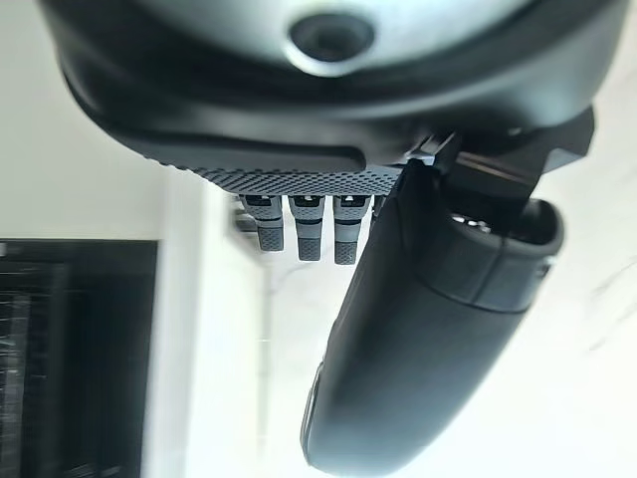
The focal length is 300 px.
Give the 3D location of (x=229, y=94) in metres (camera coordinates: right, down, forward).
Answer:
(-0.017, -0.026, 0.050)

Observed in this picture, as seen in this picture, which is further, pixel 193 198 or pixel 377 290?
pixel 193 198

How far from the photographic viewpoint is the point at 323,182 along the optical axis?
94 millimetres

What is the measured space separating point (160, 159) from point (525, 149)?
0.070 meters

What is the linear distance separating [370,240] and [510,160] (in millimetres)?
32

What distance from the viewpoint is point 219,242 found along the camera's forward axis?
38.0 cm

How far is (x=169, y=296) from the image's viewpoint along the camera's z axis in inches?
12.01

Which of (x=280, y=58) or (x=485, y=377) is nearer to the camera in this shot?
(x=280, y=58)

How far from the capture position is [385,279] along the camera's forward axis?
6.6 cm

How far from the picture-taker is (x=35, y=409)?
31.7 cm

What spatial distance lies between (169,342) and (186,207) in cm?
13.7

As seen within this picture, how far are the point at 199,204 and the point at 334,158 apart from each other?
0.294m

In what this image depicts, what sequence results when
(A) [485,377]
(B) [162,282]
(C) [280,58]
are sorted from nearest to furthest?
1. (C) [280,58]
2. (A) [485,377]
3. (B) [162,282]

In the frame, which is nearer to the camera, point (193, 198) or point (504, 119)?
point (504, 119)

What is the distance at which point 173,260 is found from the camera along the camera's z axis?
30.7 cm

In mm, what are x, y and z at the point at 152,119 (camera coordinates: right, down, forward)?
(-31, -23, 53)

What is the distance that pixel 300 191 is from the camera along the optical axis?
0.107 metres

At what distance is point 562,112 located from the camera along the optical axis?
5.0 centimetres

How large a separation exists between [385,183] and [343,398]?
61mm

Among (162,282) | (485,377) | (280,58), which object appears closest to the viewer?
(280,58)

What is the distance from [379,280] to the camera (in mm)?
68

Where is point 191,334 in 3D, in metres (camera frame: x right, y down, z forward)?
(-0.145, 0.084, 0.311)

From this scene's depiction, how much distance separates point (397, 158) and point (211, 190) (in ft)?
1.062
